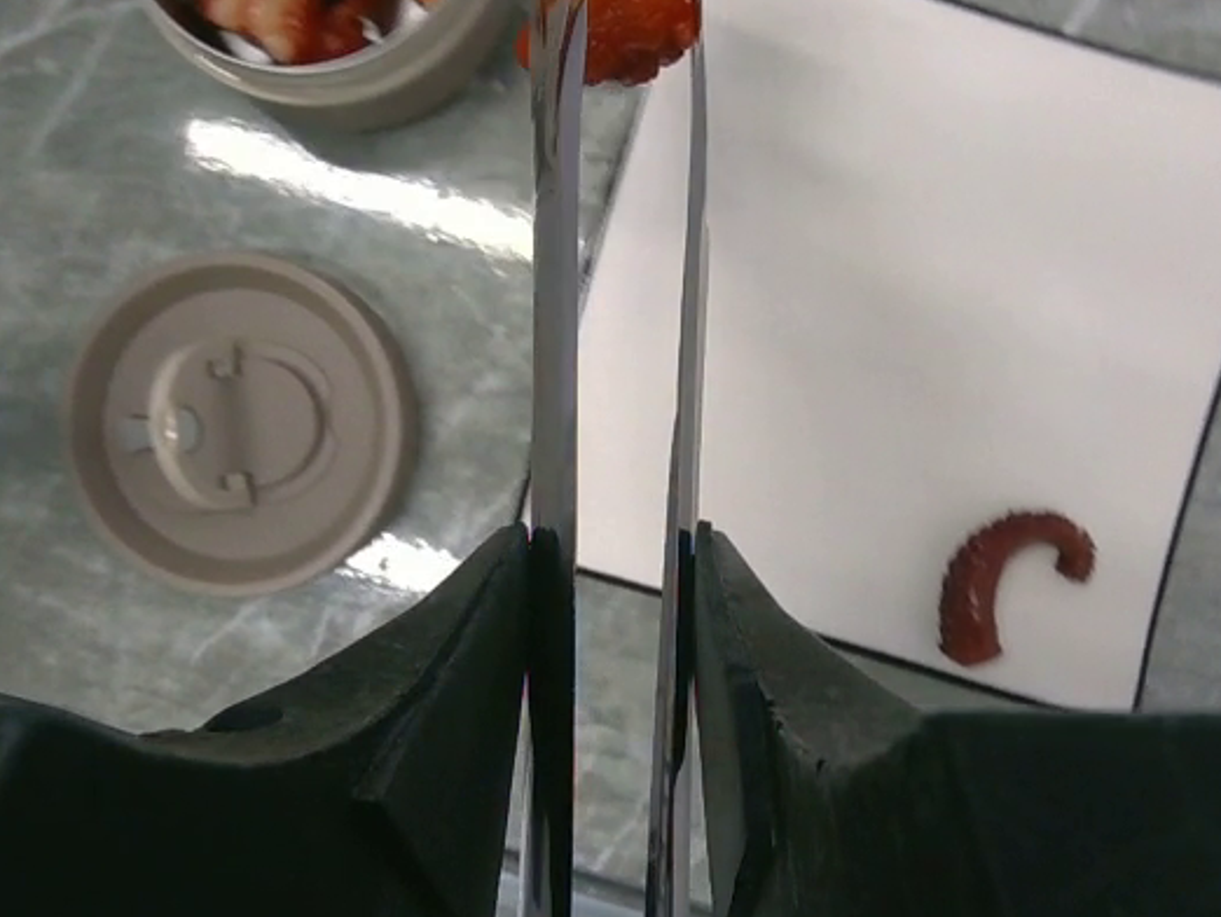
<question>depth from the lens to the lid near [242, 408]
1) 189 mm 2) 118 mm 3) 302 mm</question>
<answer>3</answer>
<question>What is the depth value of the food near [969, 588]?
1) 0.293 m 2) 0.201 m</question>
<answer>1</answer>
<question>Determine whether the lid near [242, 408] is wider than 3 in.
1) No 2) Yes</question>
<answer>2</answer>
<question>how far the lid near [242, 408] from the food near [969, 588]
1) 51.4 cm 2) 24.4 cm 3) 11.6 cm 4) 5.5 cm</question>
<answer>2</answer>
